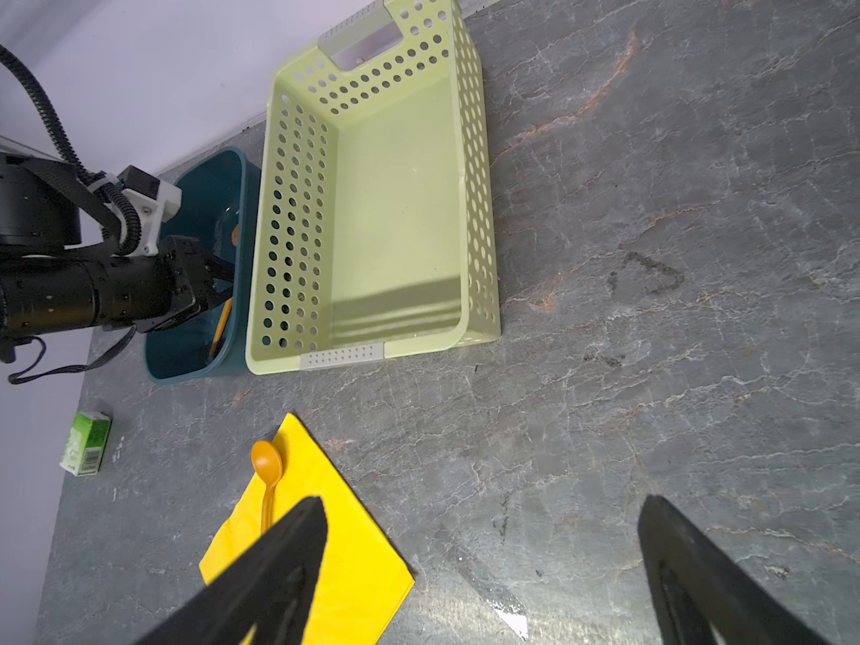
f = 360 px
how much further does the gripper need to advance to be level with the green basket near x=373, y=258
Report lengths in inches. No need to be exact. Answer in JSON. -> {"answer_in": 12}
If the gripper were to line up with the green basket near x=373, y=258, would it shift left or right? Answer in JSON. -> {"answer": "left"}
